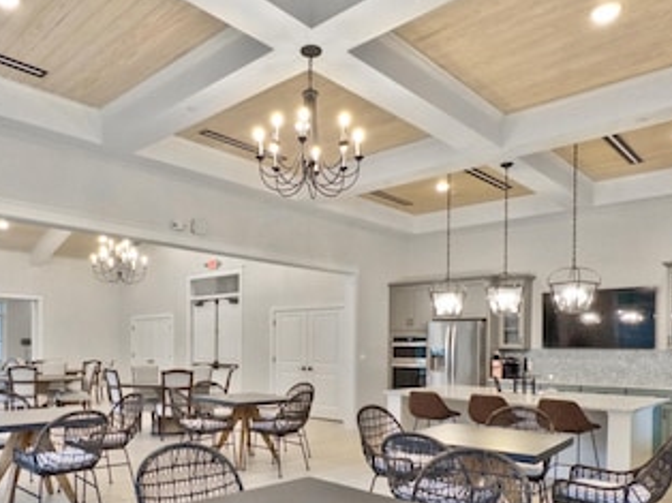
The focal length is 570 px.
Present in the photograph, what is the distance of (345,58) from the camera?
3799 mm

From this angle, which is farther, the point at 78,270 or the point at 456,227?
the point at 78,270

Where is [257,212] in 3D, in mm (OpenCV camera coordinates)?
(-981, -405, 7127)

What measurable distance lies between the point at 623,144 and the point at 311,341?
532 centimetres

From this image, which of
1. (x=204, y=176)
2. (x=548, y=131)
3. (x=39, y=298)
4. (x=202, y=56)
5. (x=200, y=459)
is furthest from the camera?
(x=39, y=298)

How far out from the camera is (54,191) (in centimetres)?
514

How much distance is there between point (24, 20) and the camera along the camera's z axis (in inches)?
147

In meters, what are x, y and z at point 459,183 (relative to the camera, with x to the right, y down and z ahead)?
(1.47, -0.75, 7.45)

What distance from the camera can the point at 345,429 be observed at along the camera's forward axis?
27.7ft

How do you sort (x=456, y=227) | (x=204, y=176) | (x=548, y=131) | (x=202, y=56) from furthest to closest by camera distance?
1. (x=456, y=227)
2. (x=204, y=176)
3. (x=548, y=131)
4. (x=202, y=56)

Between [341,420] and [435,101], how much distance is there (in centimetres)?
582

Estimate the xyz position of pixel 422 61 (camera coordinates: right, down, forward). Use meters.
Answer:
(0.58, -1.27, 4.39)

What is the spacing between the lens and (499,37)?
408 centimetres

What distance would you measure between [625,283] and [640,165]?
4.77 feet

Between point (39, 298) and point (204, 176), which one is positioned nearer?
point (204, 176)

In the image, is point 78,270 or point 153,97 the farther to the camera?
point 78,270

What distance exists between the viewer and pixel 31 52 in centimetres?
414

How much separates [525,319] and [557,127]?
3.52 m

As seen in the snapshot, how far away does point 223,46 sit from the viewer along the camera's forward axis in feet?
13.3

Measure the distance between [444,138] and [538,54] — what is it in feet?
3.43

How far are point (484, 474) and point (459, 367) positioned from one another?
5.71 m

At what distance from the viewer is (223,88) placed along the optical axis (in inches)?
163

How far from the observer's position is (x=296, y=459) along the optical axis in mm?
6312
